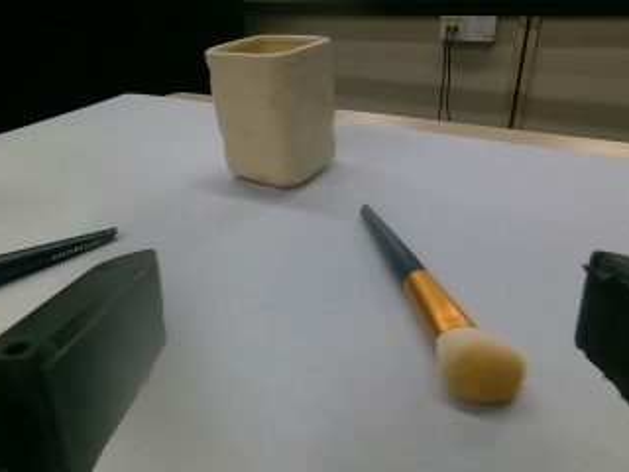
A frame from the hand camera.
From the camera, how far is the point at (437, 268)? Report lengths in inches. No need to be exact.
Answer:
Maybe 10 in.
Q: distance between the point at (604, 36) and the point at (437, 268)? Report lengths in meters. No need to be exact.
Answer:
approx 1.33 m
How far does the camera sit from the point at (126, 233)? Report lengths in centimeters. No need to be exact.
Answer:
Estimated at 32 cm.
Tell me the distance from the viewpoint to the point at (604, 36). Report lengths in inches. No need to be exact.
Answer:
Its depth is about 46 in.
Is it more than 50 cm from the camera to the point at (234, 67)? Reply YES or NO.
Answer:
NO.
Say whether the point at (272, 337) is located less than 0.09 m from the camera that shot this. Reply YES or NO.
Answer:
NO.
